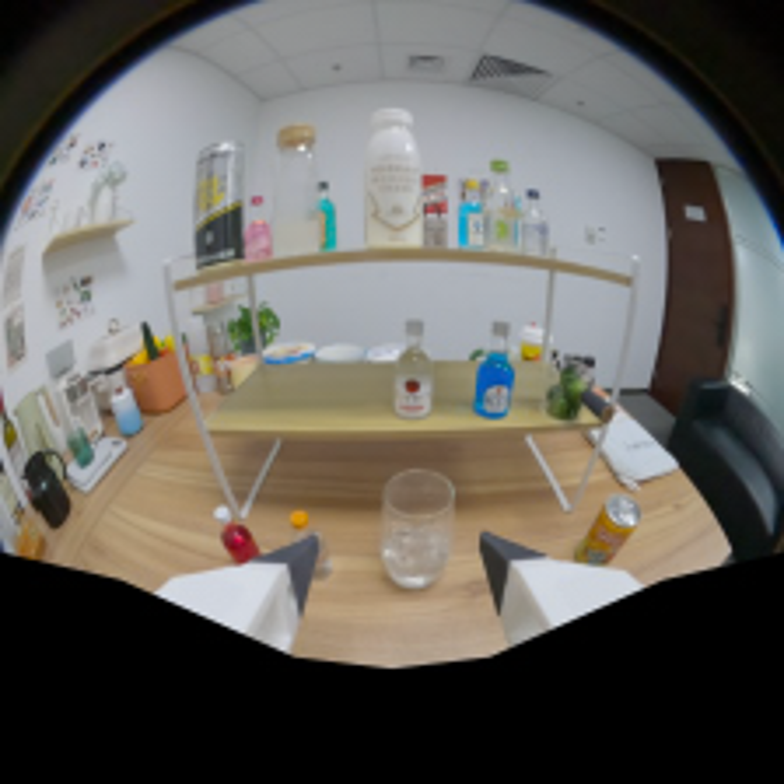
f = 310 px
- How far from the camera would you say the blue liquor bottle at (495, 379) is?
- 0.293m
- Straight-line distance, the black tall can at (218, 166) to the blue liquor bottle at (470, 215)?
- 0.288m
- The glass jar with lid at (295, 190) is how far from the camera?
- 0.218m
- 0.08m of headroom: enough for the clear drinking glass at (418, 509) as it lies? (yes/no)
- no
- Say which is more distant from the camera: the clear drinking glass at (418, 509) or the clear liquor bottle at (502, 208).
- the clear drinking glass
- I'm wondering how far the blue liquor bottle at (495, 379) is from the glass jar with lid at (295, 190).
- 0.263m
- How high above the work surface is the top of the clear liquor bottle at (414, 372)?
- 0.248m
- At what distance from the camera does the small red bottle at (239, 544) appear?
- 0.275m
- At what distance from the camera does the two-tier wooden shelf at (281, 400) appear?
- 0.363m
